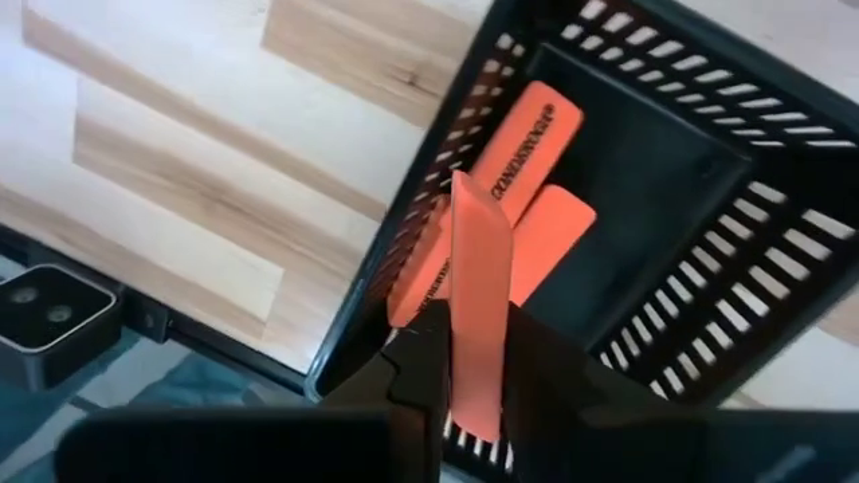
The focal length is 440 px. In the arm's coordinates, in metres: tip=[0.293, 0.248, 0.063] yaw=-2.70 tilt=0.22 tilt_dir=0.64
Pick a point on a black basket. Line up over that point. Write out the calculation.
Black basket: at (698, 230)
Spot straight below the gripper: (471, 316)
Error right in the picture ≈ 0.073 m
Error up in the picture ≈ 0.003 m
Picture right, in the arm's axes = (cos(yaw), sin(yaw)) = (cos(-2.70), sin(-2.70)) = (-0.904, -0.427)
Picture up, in the arm's axes = (-sin(yaw), cos(yaw)) = (0.427, -0.904)
Move = error right * picture right + error up * picture up = 0.073 * (-0.904, -0.427) + 0.003 * (0.427, -0.904) = (-0.065, -0.034) m
Goal = tip + move = (0.293, 0.248) + (-0.065, -0.034) = (0.228, 0.214) m
Length of the move = sqrt((-0.065)^2 + (-0.034)^2) = 0.073 m
Lined up before moving (within 0.02 m)? 0.073 >= 0.02, so no
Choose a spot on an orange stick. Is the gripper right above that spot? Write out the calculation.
Orange stick: at (478, 302)
Spot straight below the gripper: (471, 316)
Error right in the picture ≈ 0.003 m
Error up in the picture ≈ 0.016 m
Picture right, in the arm's axes = (cos(yaw), sin(yaw)) = (cos(-2.70), sin(-2.70)) = (-0.904, -0.427)
Picture up, in the arm's axes = (-sin(yaw), cos(yaw)) = (0.427, -0.904)
Move = error right * picture right + error up * picture up = 0.003 * (-0.904, -0.427) + 0.016 * (0.427, -0.904) = (0.004, -0.016) m
Goal = tip + move = (0.293, 0.248) + (0.004, -0.016) = (0.297, 0.232) m
Length of the move = sqrt(0.004^2 + (-0.016)^2) = 0.016 m
Lined up (within 0.02 m)? 0.016 < 0.02, so yes
